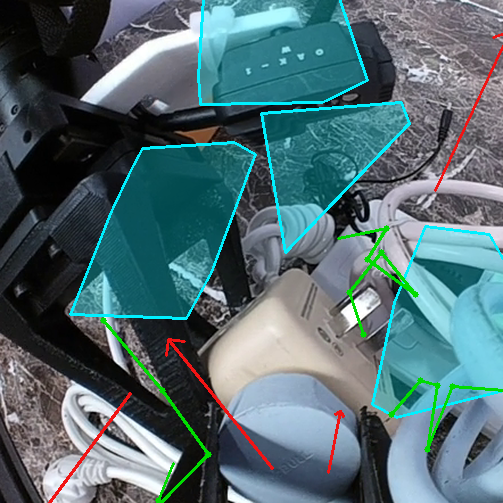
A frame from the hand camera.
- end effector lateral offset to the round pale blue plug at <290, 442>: 0.3 cm to the left.
